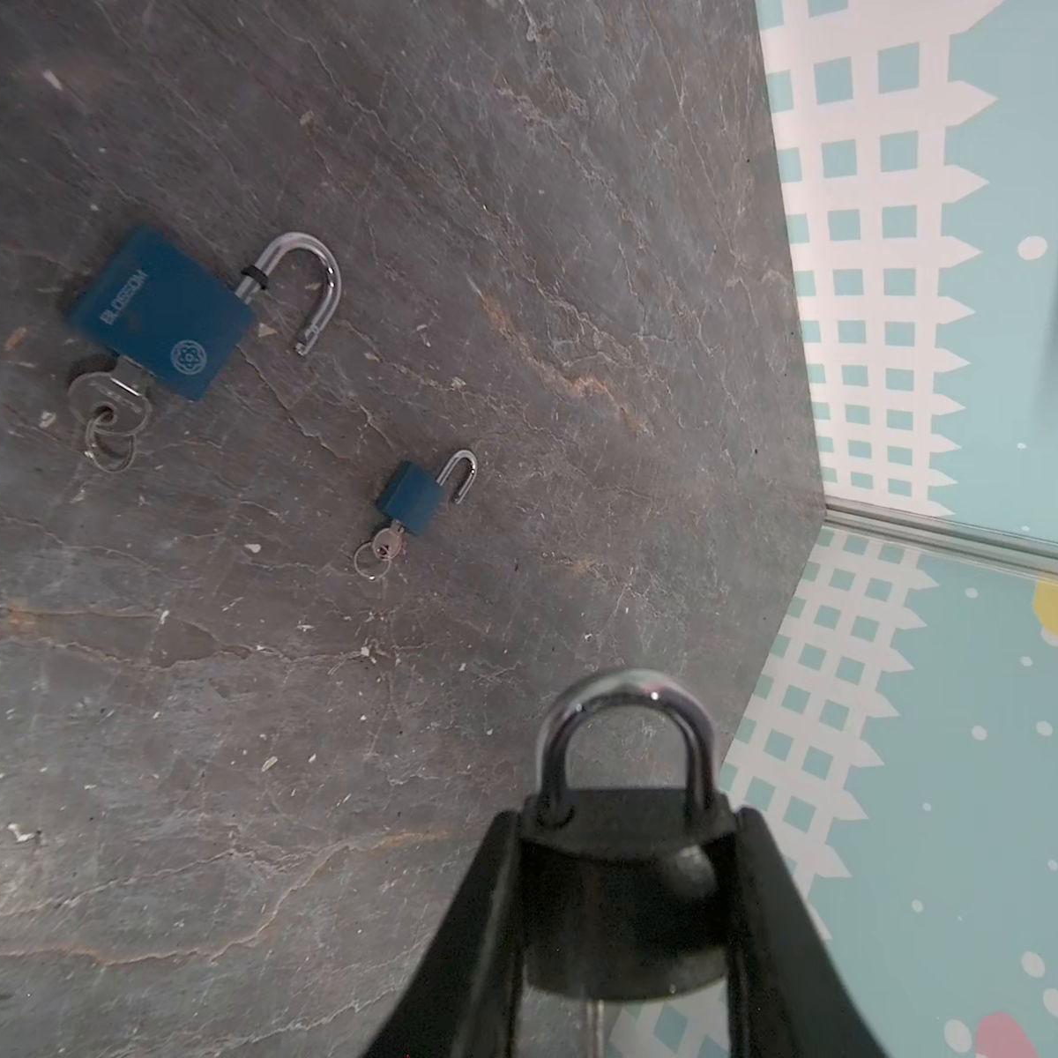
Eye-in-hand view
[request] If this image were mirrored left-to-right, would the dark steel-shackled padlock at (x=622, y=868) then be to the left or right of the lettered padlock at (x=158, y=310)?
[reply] left
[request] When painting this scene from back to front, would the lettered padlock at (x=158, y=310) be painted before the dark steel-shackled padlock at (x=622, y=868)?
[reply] yes
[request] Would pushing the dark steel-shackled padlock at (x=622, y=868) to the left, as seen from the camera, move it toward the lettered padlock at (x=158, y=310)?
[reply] yes
